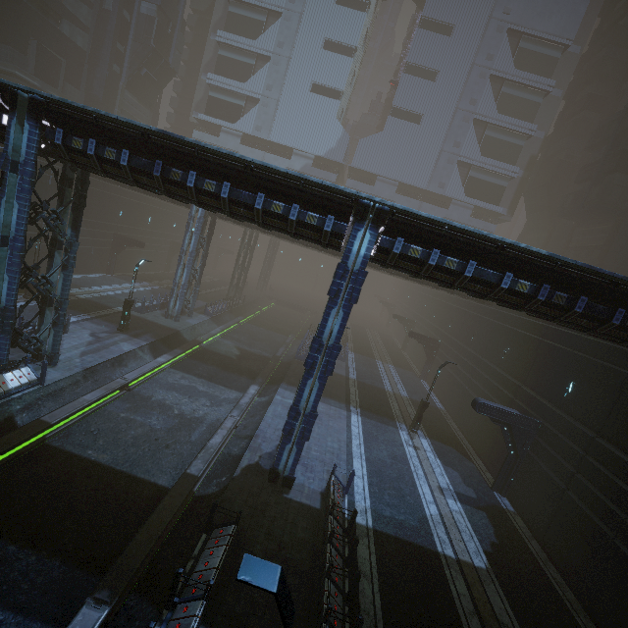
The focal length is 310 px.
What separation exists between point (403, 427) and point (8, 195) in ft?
81.3

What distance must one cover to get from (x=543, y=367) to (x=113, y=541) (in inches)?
880

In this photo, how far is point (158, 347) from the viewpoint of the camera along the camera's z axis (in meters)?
23.7

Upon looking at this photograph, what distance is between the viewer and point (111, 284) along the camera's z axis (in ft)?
111

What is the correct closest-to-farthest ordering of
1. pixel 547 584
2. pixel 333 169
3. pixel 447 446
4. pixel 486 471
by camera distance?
pixel 547 584 → pixel 486 471 → pixel 447 446 → pixel 333 169

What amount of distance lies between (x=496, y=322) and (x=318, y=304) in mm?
42686

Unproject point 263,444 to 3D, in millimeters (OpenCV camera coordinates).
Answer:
(-2528, 6554, 15711)

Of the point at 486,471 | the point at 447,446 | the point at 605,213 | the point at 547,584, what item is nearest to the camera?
the point at 547,584

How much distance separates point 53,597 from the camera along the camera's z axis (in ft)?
27.8

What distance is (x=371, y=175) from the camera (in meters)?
49.4

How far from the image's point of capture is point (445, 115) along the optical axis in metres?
46.3

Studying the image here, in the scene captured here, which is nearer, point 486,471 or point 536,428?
point 536,428

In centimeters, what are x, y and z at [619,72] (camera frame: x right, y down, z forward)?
(4177, -3305, 4291)

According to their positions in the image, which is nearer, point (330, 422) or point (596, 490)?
point (596, 490)

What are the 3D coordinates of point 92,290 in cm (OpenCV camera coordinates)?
(-2093, -218, 2970)

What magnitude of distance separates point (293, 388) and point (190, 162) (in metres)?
16.3

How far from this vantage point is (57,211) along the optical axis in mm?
13992

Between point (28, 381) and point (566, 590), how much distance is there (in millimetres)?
24777

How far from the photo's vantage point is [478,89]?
45.3 metres

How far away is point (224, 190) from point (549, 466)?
19.9 metres

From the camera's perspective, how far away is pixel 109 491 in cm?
1194

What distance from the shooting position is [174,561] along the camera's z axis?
9914mm

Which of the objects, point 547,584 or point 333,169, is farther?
point 333,169
